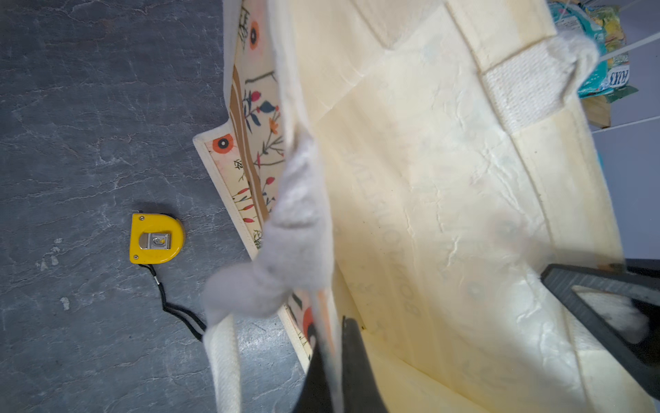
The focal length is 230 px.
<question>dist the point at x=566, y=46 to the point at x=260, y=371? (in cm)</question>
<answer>Just about 43.7 centimeters.</answer>
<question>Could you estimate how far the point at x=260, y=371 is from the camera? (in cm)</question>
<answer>34.1 centimeters, roughly.</answer>
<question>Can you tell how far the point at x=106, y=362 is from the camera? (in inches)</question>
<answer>I'd estimate 11.0 inches.</answer>
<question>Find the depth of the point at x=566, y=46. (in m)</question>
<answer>Somewhere near 0.106 meters.</answer>
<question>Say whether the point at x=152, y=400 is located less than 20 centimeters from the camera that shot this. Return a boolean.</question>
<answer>false</answer>
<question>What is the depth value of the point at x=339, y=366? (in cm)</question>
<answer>6.8 centimeters, roughly.</answer>
